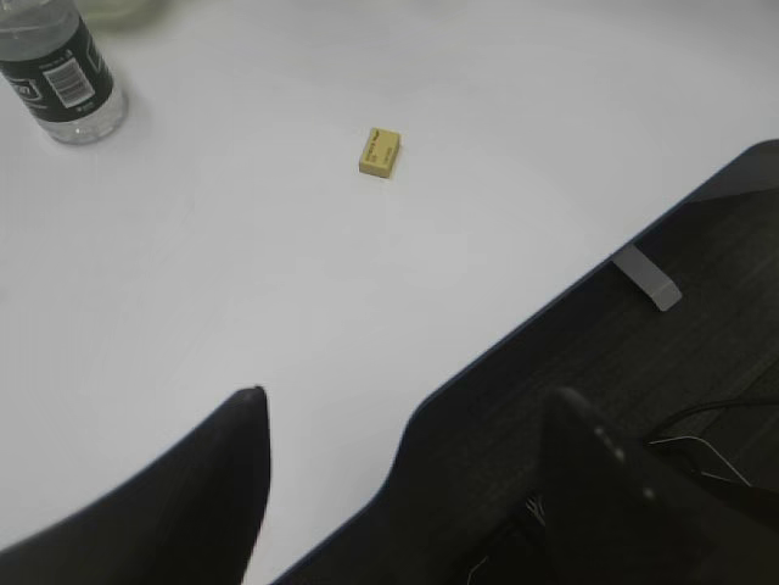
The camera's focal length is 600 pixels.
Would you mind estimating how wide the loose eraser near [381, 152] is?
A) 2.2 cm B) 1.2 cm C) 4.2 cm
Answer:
A
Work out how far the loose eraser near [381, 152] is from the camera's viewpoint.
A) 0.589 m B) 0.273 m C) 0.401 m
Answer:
C
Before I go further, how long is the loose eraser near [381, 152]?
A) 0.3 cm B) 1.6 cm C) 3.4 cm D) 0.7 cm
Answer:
C
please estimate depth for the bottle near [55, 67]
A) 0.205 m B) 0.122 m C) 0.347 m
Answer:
C
